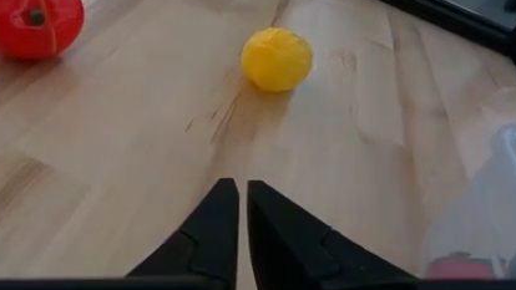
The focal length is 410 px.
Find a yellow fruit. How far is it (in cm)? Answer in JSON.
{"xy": [278, 60], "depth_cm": 28.0}
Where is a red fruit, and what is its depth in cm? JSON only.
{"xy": [29, 8], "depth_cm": 21.9}
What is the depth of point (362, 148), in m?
0.292
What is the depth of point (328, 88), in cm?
34.1
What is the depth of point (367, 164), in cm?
28.0
